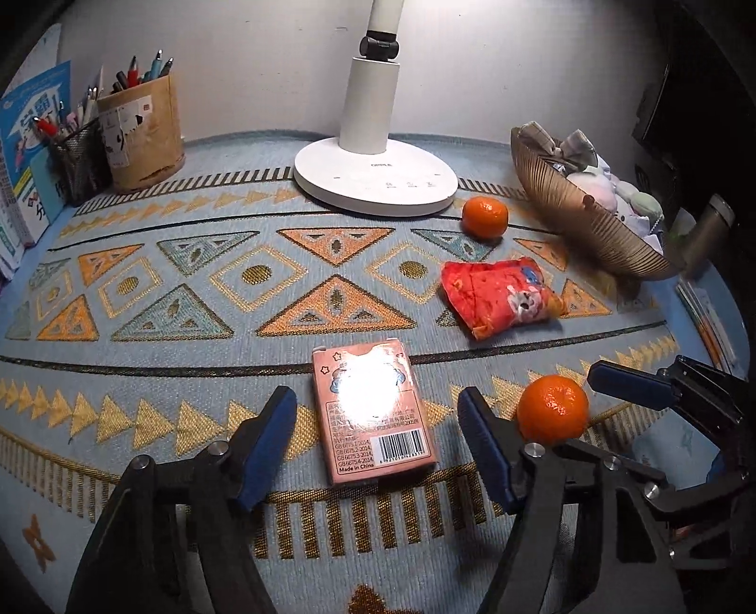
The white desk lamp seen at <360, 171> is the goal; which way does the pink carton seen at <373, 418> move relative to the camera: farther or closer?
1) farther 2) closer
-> 1)
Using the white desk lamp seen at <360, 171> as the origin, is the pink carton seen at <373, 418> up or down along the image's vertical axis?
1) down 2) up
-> 1)
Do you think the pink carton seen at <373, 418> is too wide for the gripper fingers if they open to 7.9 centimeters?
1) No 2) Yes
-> 1)
